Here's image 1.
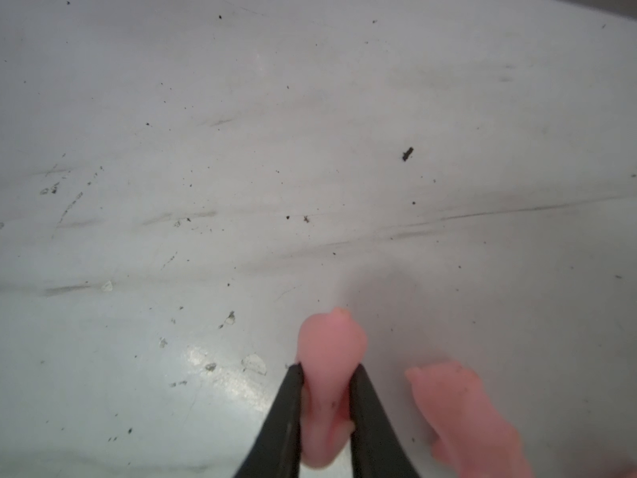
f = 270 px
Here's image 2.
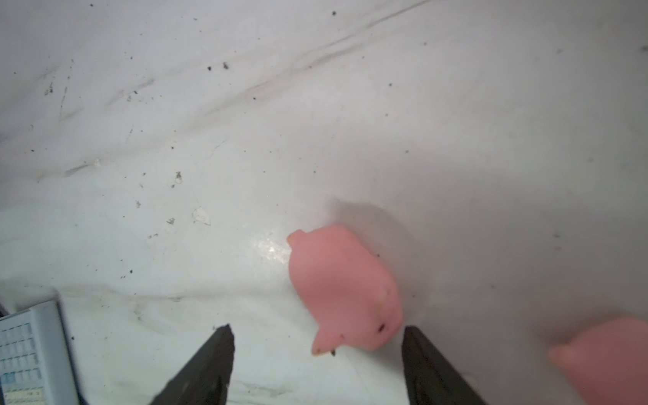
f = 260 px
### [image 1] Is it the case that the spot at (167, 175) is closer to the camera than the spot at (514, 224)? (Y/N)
N

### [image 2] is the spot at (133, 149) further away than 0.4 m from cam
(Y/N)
N

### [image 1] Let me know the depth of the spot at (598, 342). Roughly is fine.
0.12 m

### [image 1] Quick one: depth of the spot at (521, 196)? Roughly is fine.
0.13 m

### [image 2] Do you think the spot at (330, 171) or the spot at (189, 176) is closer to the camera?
The spot at (330, 171)

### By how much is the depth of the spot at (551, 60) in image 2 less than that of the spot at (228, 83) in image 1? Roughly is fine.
0.08 m

